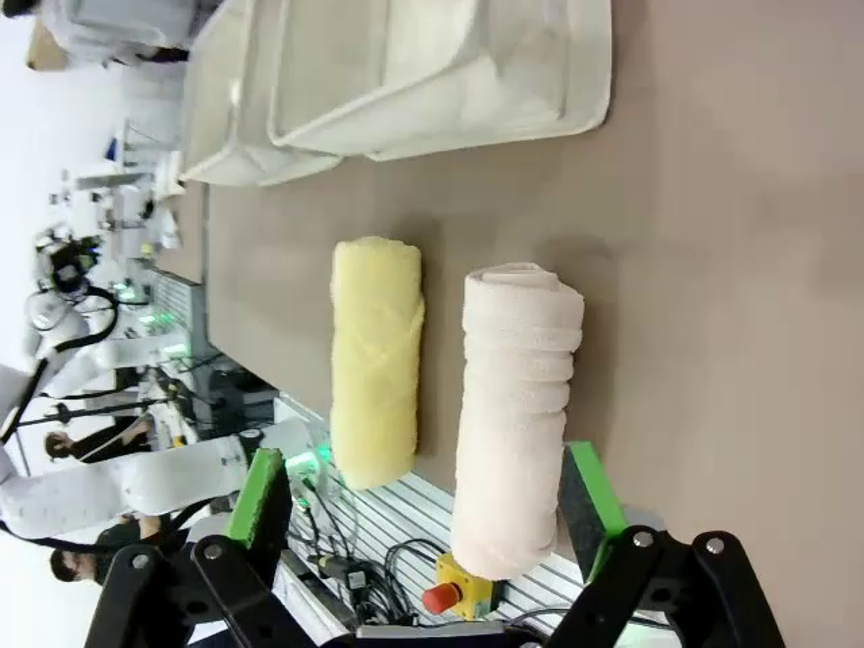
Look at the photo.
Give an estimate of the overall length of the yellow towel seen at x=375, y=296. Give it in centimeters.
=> 22.0 centimeters
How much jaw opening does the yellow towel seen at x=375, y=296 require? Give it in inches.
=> 3.0 inches
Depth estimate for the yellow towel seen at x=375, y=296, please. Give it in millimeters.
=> 405 millimeters
